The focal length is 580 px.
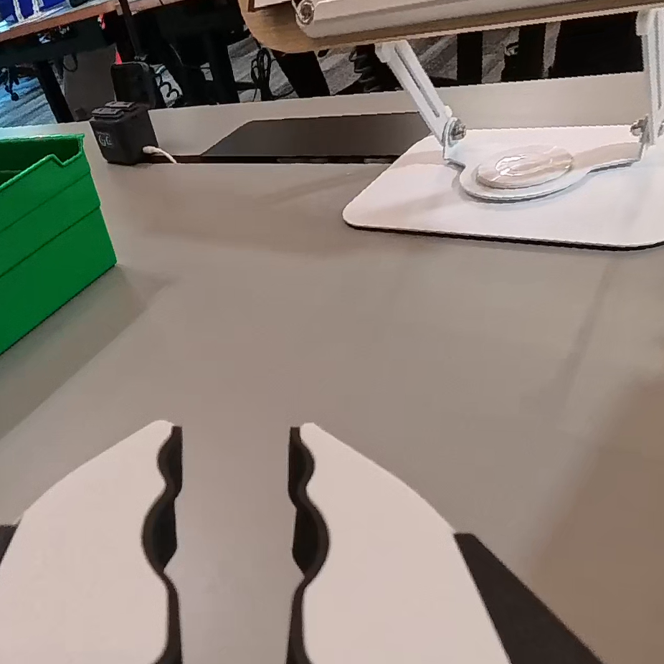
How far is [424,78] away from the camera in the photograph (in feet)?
1.578

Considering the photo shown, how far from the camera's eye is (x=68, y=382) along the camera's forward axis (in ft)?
1.224

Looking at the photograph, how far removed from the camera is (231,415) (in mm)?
319

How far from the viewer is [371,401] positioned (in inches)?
12.25

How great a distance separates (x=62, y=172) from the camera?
45.2 centimetres

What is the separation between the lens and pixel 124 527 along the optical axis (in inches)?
3.37

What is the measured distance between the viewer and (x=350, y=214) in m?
0.494

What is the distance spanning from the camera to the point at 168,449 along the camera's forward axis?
111mm
